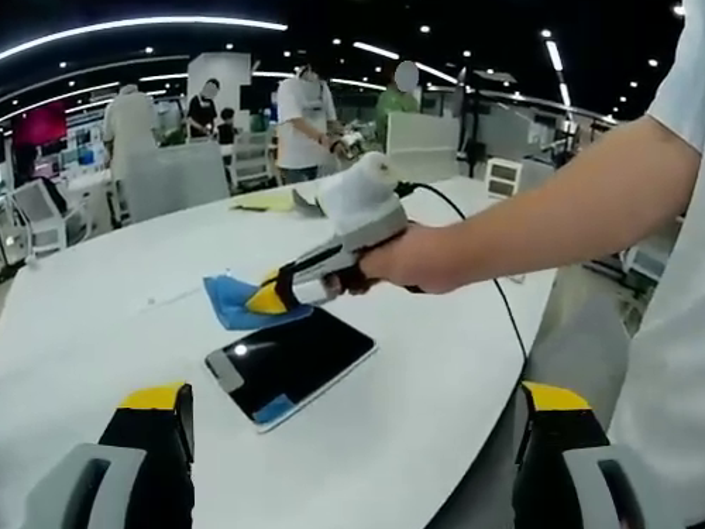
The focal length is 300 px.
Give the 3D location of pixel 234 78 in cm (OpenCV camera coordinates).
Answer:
(-231.2, -365.5, 473.5)

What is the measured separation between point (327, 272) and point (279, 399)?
0.198 metres

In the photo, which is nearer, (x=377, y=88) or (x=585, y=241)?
(x=585, y=241)

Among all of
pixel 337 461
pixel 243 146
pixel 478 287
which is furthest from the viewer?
pixel 243 146

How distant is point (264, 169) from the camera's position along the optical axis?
320.3 centimetres

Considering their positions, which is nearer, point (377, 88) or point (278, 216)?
point (278, 216)

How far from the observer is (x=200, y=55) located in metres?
4.164

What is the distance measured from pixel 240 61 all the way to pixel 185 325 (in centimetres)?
621.7

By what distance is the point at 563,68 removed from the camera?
130.57 inches

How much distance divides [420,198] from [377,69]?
16.917 ft

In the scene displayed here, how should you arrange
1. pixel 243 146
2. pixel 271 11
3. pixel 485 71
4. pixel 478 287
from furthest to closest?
pixel 485 71 > pixel 271 11 > pixel 243 146 > pixel 478 287

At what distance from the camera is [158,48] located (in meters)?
3.489

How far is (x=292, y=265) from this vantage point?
0.304 metres

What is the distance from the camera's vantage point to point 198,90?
4.573m

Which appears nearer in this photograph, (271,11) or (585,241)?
(585,241)

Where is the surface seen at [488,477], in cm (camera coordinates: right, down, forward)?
(16.1, 25.1, 25.9)

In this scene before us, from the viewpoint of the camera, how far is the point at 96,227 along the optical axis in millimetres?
1794

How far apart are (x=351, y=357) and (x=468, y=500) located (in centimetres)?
26.6

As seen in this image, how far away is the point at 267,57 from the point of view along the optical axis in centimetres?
490.3

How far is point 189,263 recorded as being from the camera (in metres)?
0.670

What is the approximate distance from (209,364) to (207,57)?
620.0 centimetres

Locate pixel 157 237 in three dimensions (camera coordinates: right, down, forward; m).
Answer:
(-0.617, -0.082, 0.800)

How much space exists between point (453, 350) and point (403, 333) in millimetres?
89
